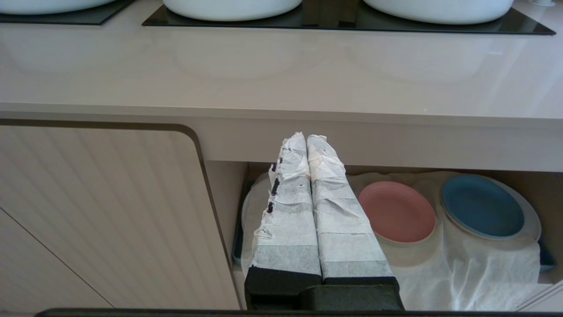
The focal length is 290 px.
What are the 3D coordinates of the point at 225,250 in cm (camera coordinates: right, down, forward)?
(-12.1, 18.7, 60.9)

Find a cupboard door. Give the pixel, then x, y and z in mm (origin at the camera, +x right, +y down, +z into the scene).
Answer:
[101, 215], at (-338, 99, 533)

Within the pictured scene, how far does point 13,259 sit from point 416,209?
99.9cm

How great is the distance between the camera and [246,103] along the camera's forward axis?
36.7cm

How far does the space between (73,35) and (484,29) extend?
775 millimetres

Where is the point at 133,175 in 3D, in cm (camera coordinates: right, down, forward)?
(-23.5, 2.0, 45.0)

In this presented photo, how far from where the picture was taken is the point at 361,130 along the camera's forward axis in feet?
1.248

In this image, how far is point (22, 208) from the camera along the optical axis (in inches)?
20.80

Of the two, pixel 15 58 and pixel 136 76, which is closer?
pixel 136 76

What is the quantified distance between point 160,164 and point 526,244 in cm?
82.7

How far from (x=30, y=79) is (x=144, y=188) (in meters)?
0.222

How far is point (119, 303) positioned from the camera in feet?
2.789

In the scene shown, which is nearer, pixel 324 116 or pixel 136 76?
pixel 324 116

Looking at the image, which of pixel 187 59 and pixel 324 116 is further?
pixel 187 59

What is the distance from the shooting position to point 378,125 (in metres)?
0.375

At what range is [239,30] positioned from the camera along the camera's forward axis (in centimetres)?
54.0

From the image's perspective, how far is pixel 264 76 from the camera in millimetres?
417

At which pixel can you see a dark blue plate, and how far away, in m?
(482,206), 0.747 m

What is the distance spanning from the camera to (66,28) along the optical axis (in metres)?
0.547

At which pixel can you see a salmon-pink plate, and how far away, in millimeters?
[397,212], 746 millimeters
